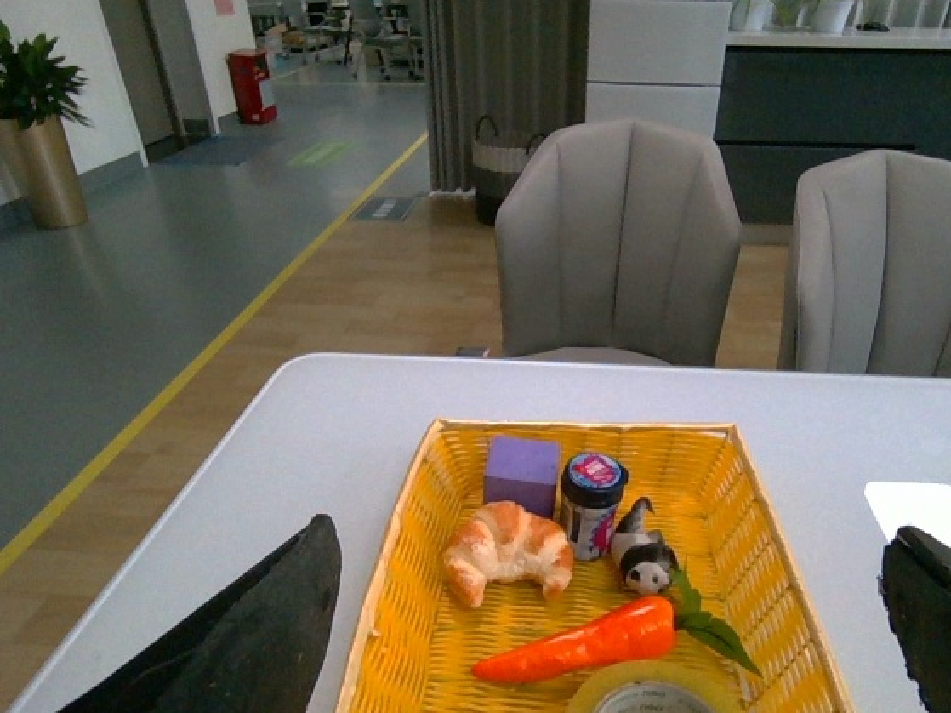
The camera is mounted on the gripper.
Q: Required end-effector translation to the small toy animal?
A: Right 7 cm, down 28 cm and forward 29 cm
Q: What is the fingertip distance to the croissant?
A: 41 cm
Q: What would it take, sideways and vertically, for the arm to point at the yellow woven tray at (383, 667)?
A: Left 10 cm and down 27 cm
Q: Is the separation between the purple block and the tool tip below 60 cm? Answer yes or no.
A: Yes
Q: How far is it, along the gripper's heading, from the fingertips to the orange toy carrot?
A: 23 cm
Q: you need to point at the orange toy carrot - up or down in your camera picture?
A: Down
Q: Would you say the dark-lidded jar is less than 60 cm from the gripper's fingertips? Answer yes or no.
A: Yes
